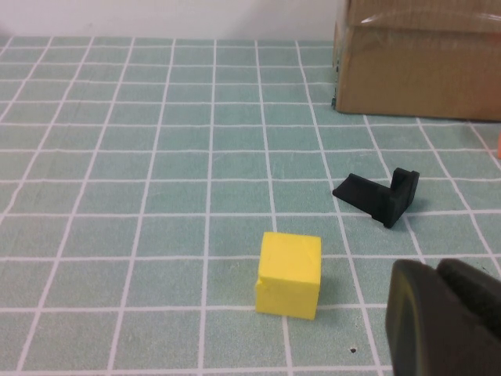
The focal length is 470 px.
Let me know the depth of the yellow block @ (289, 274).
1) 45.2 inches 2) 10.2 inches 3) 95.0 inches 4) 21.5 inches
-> 2
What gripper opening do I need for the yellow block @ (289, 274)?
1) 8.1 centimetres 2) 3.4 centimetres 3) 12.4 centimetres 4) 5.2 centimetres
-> 2
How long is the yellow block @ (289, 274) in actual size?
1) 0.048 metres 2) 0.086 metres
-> 1
